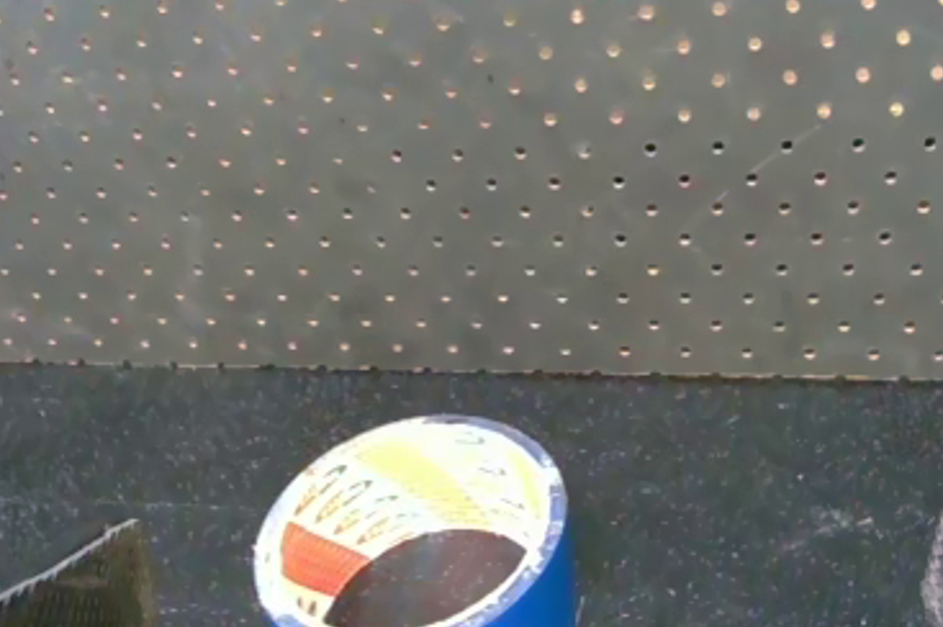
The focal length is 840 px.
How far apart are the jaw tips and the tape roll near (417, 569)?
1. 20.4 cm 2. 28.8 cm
1
